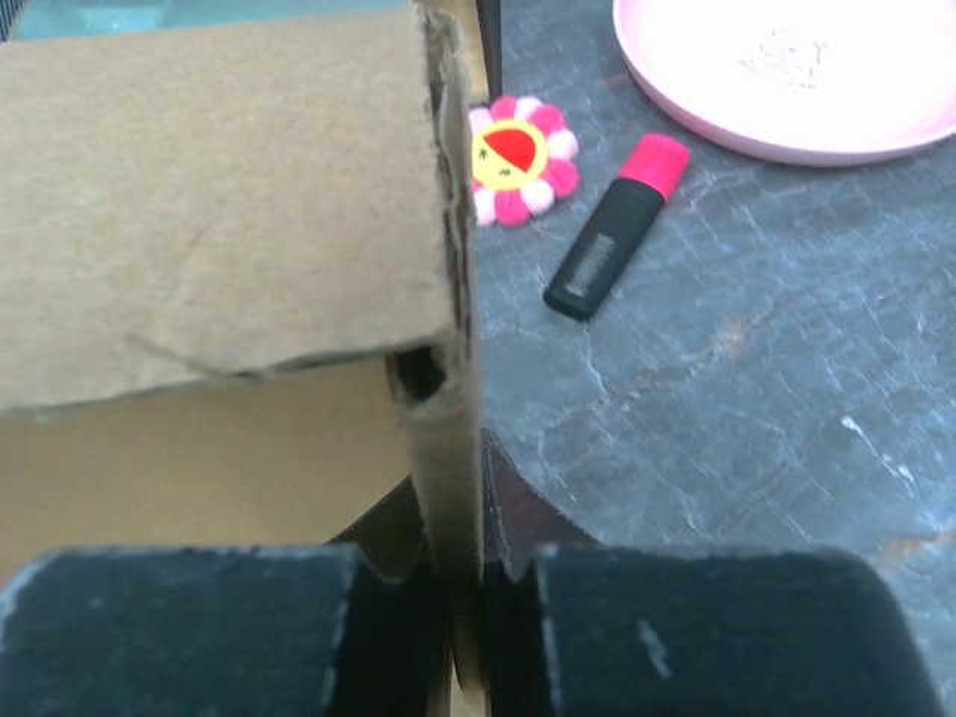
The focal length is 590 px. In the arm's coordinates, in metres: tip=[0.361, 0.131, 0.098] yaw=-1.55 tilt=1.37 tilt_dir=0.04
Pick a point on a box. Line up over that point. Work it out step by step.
Box: pixel (236, 306)
Spot straight below the gripper: (467, 441)
Error right in the picture ≈ -0.011 m
Error up in the picture ≈ -0.027 m, ignoring height (the point only appears above the landing spot because of the viewpoint)
Picture right, in the arm's axes = (cos(yaw), sin(yaw)) = (cos(-1.55), sin(-1.55)) = (0.021, -1.000)
Picture up, in the arm's axes = (-sin(yaw), cos(yaw)) = (1.000, 0.021)
Move = error right × picture right + error up × picture up = -0.011 × (0.021, -1.000) + (-0.027) × (1.000, 0.021) = (-0.027, 0.010) m
Goal = tip + move = (0.361, 0.131) + (-0.027, 0.010) = (0.334, 0.141) m
Distance to move = √((-0.027)² + 0.010²) = 0.029 m
Already lined up (within 0.02 m)? 0.029 ≥ 0.02, so no
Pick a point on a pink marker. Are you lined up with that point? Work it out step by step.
Pink marker: pixel (635, 197)
Spot straight below the gripper: (467, 441)
Error right in the picture ≈ 0.071 m
Error up in the picture ≈ 0.139 m
Picture right, in the arm's axes = (cos(yaw), sin(yaw)) = (cos(-1.55), sin(-1.55)) = (0.021, -1.000)
Picture up, in the arm's axes = (-sin(yaw), cos(yaw)) = (1.000, 0.021)
Move = error right × picture right + error up × picture up = 0.071 × (0.021, -1.000) + 0.139 × (1.000, 0.021) = (0.140, -0.068) m
Goal = tip + move = (0.361, 0.131) + (0.140, -0.068) = (0.501, 0.063) m
Distance to move = √(0.140² + (-0.068)²) = 0.156 m
Lined up (within 0.02 m)? 0.156 ≥ 0.02, so no
